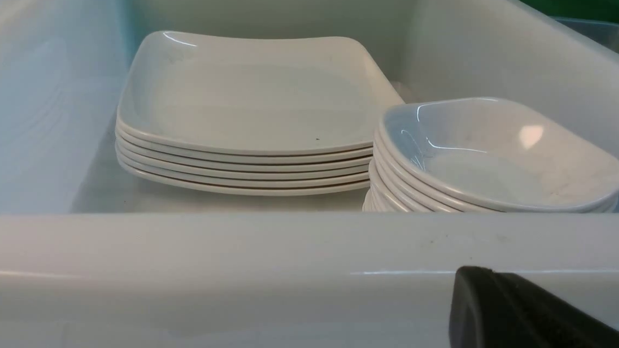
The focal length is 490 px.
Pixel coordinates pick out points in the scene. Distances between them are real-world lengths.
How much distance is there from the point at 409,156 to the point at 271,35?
34.1cm

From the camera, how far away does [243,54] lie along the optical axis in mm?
520

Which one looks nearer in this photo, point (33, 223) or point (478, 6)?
point (33, 223)

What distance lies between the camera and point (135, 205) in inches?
14.84

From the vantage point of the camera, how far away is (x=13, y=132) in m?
0.289

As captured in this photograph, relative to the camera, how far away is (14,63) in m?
0.293

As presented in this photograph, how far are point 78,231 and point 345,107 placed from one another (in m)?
0.350

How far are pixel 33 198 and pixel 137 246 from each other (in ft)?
0.763

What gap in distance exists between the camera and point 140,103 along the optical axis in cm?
40.8

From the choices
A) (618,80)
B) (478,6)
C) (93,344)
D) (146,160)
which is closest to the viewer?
(93,344)

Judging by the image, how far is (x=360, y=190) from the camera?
39.1 centimetres

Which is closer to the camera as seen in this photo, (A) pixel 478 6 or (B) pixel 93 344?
(B) pixel 93 344

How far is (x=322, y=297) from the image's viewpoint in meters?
0.118

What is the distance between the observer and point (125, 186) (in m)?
0.393

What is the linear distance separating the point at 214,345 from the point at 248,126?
0.988ft

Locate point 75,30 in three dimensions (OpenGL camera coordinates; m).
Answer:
(-0.184, 0.113, -0.390)

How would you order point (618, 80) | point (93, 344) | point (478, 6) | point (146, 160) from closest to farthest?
point (93, 344) < point (618, 80) < point (146, 160) < point (478, 6)

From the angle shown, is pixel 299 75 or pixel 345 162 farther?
pixel 299 75

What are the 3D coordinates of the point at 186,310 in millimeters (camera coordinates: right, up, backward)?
(-29, -33, -117)

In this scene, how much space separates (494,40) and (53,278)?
403 mm

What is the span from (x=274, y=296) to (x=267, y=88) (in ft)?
1.218

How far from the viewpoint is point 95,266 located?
11.5 centimetres

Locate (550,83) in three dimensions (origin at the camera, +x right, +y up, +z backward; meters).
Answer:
(0.171, 0.064, -0.349)
